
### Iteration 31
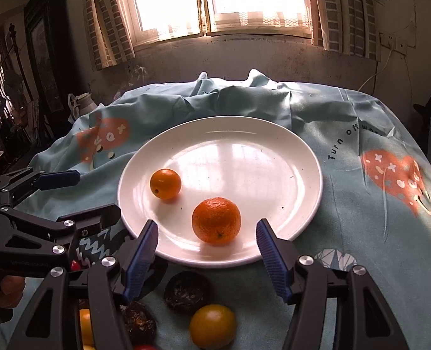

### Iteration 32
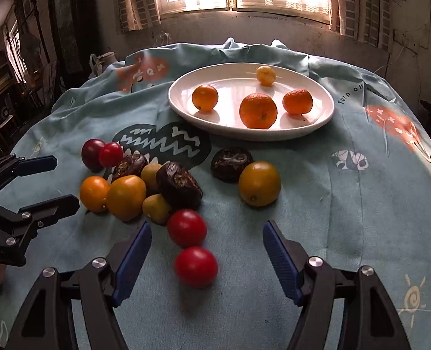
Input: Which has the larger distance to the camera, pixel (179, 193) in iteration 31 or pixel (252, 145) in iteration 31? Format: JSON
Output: {"answer": "pixel (252, 145) in iteration 31"}
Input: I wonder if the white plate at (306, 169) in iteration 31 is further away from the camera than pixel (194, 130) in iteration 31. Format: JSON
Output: {"answer": false}
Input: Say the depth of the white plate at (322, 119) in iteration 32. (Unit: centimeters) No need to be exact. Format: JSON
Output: {"answer_cm": 21}
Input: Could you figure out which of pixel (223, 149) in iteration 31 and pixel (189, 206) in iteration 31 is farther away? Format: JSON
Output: {"answer": "pixel (223, 149) in iteration 31"}
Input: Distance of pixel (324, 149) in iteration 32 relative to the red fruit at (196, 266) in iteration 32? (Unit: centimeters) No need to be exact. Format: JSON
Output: {"answer_cm": 19}
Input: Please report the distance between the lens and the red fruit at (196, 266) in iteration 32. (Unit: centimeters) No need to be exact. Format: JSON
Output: {"answer_cm": 12}
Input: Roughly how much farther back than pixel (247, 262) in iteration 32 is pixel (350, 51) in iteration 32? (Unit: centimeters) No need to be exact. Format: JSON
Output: {"answer_cm": 55}
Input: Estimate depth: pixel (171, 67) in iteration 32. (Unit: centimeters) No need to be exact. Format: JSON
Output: {"answer_cm": 39}
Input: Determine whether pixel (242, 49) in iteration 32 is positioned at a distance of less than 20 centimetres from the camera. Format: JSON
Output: {"answer": false}
